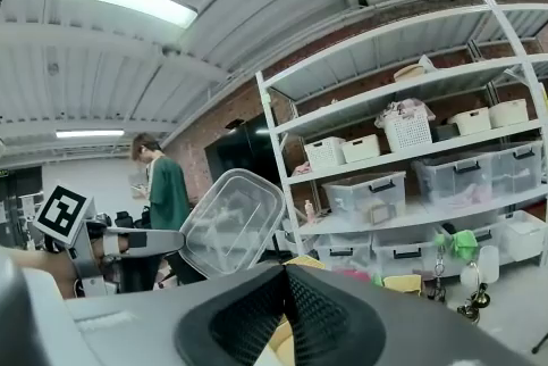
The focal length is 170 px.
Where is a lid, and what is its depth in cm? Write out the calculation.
Location: (229, 227)
Opposite edges: (198, 203), (265, 247)
Apparent span = √((265 - 198)² + (247 - 203)²) = 80 px
Physical span ≈ 12.5 cm
Depth = focal length × physical span / apparent span = 170 × 12.5 / 80 = 26.6 cm
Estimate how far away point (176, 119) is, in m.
3.14
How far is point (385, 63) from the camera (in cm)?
125.8
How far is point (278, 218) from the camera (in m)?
0.26
